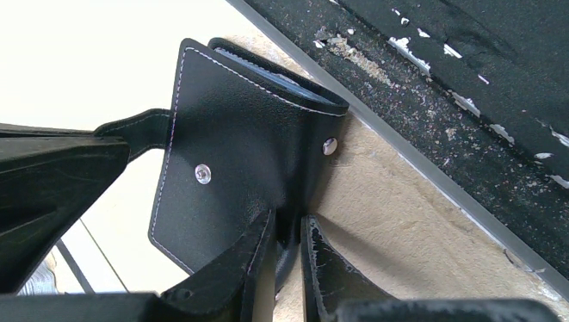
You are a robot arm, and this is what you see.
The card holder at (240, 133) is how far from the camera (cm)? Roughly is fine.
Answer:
Roughly 15 cm
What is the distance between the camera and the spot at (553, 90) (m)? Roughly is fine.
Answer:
Roughly 0.09 m
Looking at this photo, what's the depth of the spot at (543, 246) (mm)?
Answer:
Roughly 120 mm
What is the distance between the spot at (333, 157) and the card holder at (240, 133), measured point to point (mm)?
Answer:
Roughly 38 mm
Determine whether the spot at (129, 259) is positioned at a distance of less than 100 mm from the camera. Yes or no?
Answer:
No
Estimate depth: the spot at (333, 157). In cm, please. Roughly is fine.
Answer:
Roughly 14 cm
